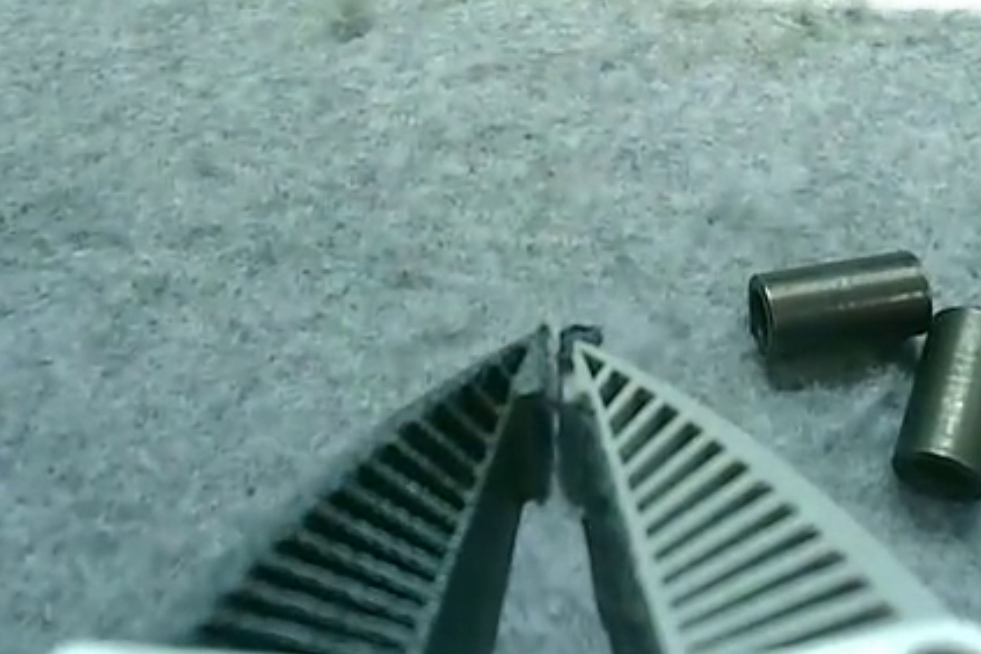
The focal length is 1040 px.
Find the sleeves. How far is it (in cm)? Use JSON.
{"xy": [838, 302], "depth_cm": 21.1}
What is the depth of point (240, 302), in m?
0.22
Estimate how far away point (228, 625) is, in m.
0.08
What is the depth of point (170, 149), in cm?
24.7
